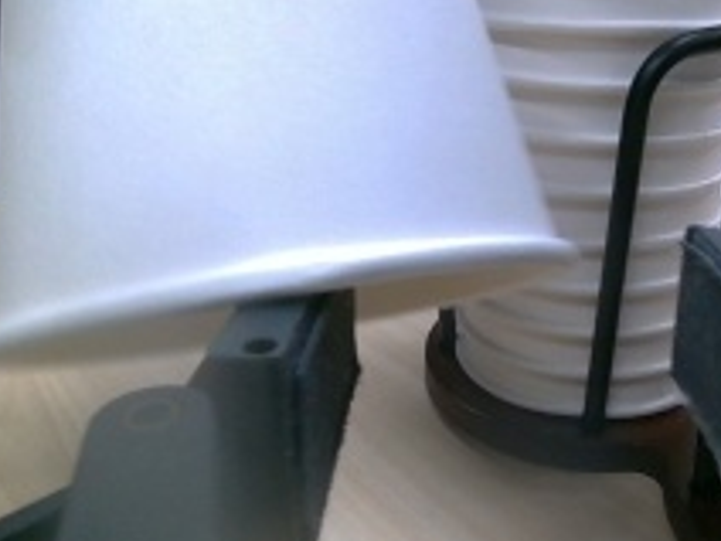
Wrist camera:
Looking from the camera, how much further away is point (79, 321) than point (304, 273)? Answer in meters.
0.022
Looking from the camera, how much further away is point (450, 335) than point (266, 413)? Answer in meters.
0.183
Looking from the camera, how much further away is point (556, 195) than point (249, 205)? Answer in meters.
0.103
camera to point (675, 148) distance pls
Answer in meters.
0.182
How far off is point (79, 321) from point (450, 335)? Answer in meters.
0.168
